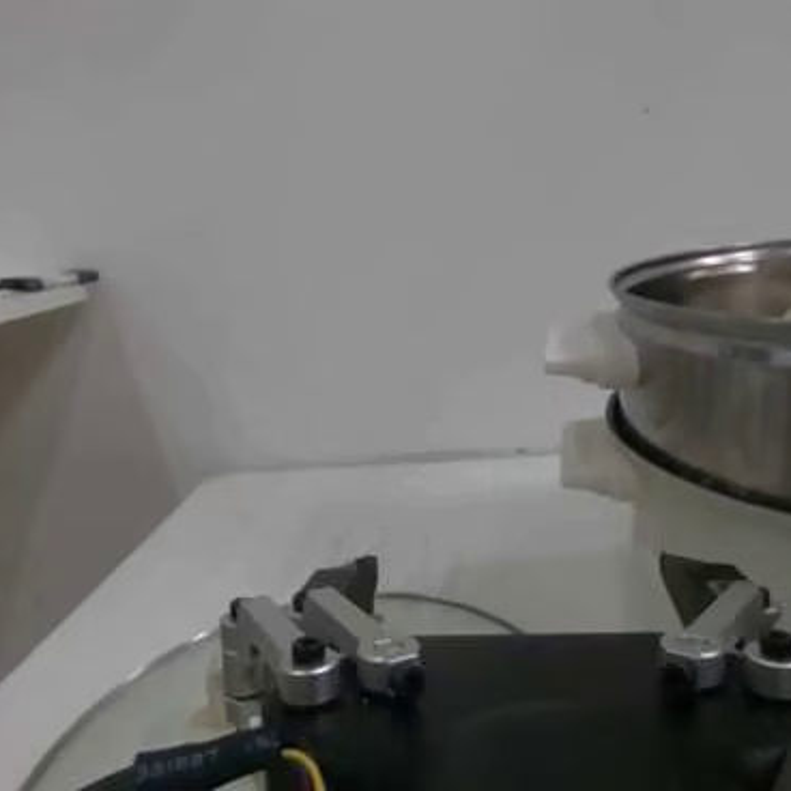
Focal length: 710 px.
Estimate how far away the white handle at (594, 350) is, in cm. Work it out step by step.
Actual size ≈ 4.3 cm
Edges: (547, 350), (635, 350)
Apparent size = 635 − 547 = 88 px
Depth = focal length × actual size ÷ apparent size = 710 × 4.3 ÷ 88 = 34.7 cm
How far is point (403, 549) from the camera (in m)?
0.56
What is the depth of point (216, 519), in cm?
64.2
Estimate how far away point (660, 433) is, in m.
0.32
